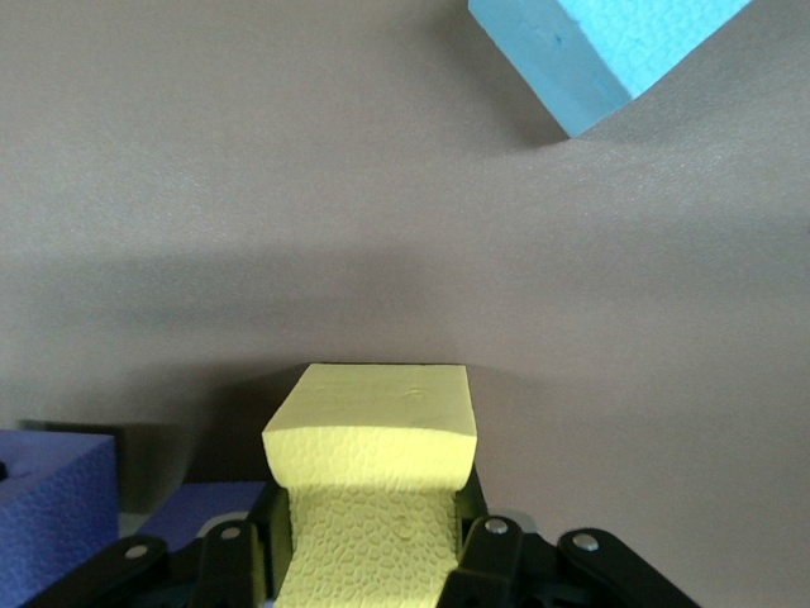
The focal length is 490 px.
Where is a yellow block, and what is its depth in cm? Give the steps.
Position in the image: (370, 443)
Opposite edges: (285, 486), (461, 486)
Span in pixels = 461 − 285 = 176 px
Physical span ≈ 5.0 cm
Depth = focal length × physical span ÷ span in pixels = 490 × 5.0 ÷ 176 = 13.9 cm
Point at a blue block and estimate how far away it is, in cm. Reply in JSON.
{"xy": [57, 493], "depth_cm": 16.3}
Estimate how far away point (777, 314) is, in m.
0.183
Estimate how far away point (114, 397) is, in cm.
20.6
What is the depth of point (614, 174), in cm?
17.8
